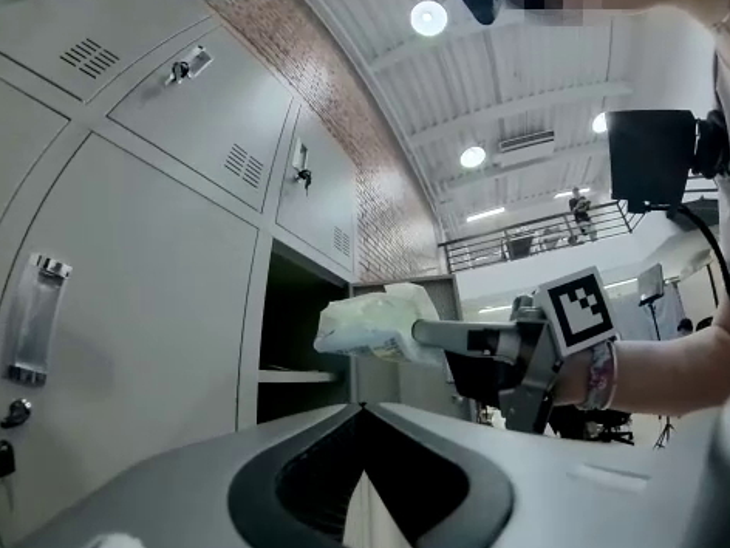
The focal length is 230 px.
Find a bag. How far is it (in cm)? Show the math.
Location: (370, 324)
Opposite edges: (378, 356), (387, 286)
Span in the image = √((387 - 378)² + (356 - 286)²) = 71 px
Actual span ≈ 8.1 cm
Depth = focal length · actual span / span in the image = 230 · 8.1 / 71 = 26.2 cm
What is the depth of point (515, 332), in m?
0.187
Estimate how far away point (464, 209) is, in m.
5.701
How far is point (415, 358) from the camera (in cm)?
23.9
